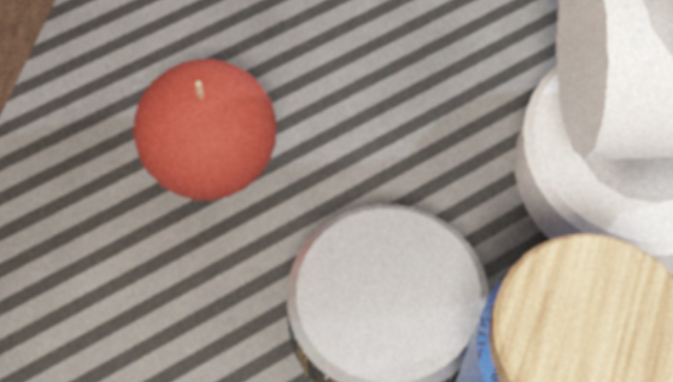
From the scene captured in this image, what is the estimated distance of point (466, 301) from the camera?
0.49 m

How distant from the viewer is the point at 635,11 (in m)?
0.42

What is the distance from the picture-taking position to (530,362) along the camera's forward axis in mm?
367

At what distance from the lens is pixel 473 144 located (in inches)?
22.08

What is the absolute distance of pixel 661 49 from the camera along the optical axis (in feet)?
1.36

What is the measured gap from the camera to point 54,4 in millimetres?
591

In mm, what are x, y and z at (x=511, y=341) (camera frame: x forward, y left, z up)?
(370, -56, -47)

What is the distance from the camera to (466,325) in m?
0.48

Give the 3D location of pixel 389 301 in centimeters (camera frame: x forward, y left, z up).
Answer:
(48.8, -2.2, -4.6)

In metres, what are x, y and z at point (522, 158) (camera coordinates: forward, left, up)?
(0.533, -0.085, 0.015)

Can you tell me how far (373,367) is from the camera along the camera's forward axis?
47.5 cm

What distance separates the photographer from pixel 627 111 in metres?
0.42
